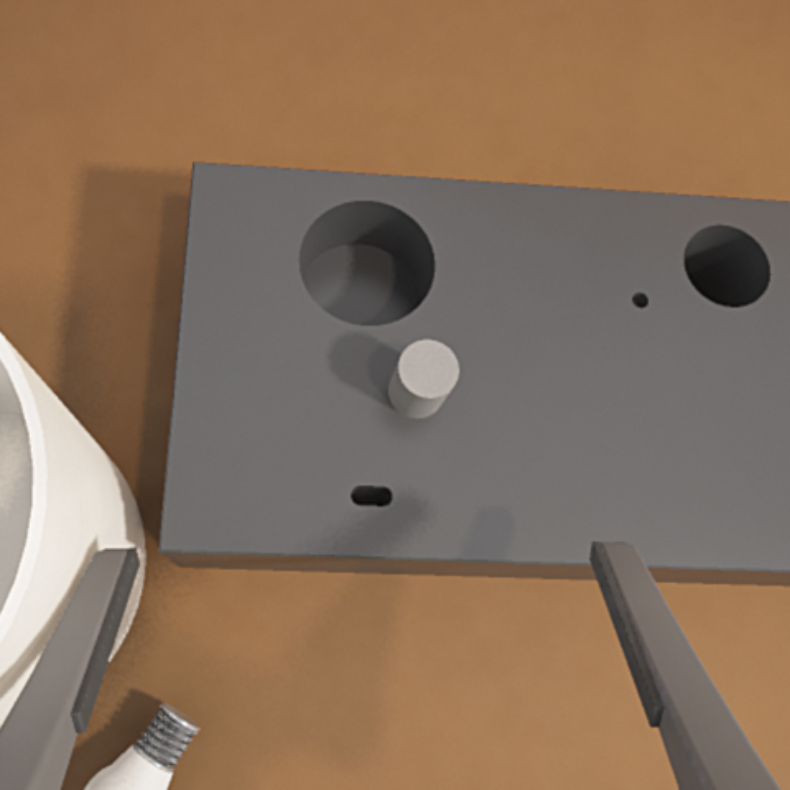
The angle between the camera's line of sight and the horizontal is 72 deg.
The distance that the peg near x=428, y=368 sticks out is 0.7 in.
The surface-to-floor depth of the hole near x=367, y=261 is 1.0 in.
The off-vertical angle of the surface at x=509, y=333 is 90 deg.
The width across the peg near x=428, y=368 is 0.5 in.
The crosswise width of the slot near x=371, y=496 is 0.2 in.
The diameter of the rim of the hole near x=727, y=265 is 0.9 in.
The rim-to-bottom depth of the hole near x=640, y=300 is 0.2 in.
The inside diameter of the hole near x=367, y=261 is 1.4 in.
